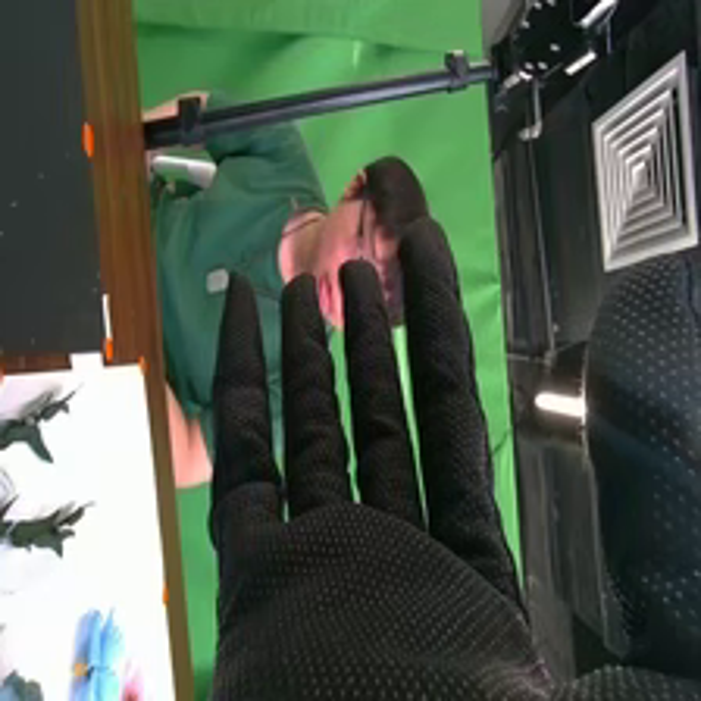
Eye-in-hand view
- Check: the blue flower @ (98, 655) nearer than 0.2 m to camera?
- No.
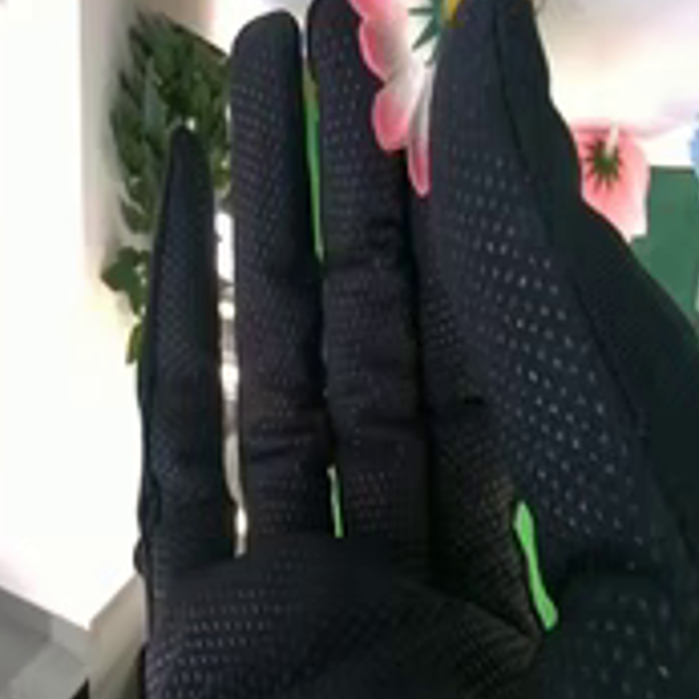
- Check: pixel (66, 450) nearer than 4 m to camera?
- Yes.
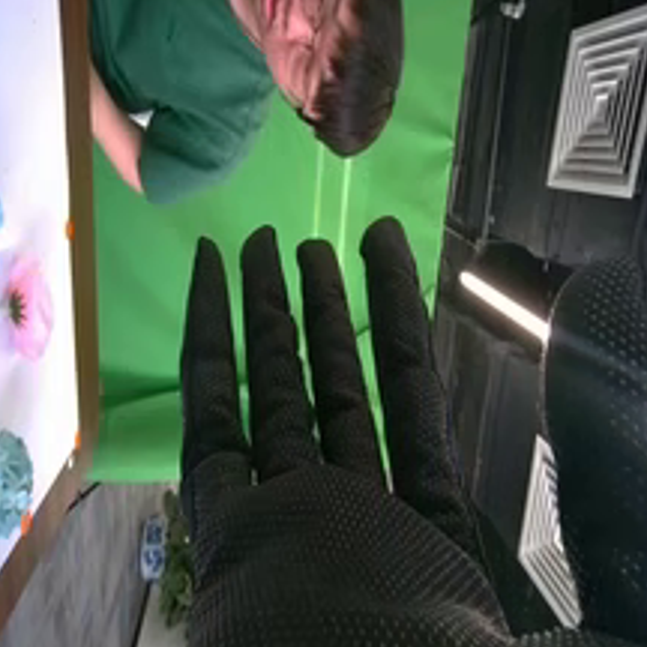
- Check: pixel (504, 390) nearer than 1 m to camera?
- No.
